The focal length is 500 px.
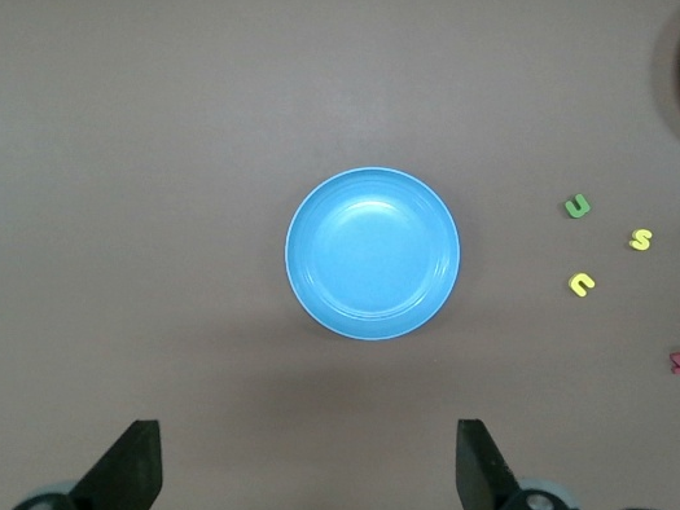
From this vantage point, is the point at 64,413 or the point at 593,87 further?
the point at 64,413

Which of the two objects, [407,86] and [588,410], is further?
[588,410]

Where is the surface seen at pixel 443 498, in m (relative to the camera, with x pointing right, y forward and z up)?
(0.128, 0.625, -0.302)

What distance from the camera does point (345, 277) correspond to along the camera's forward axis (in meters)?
0.590

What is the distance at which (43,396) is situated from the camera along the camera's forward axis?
617 millimetres

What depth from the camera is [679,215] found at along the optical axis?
58.5 centimetres

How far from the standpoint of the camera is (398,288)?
590mm

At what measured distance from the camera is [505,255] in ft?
1.944

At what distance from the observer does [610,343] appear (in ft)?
1.976

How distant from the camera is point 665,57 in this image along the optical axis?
566mm

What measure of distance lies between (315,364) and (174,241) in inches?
8.79

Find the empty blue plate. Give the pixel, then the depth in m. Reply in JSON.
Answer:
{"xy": [373, 253], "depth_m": 0.587}

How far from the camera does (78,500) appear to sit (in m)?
0.115

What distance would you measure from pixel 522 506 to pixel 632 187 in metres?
0.582

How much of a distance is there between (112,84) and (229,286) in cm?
27.2

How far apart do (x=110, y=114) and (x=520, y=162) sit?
18.93 inches

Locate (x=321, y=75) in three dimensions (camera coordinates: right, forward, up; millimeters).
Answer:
(-21, 572, 207)

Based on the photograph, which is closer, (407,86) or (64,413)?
(407,86)
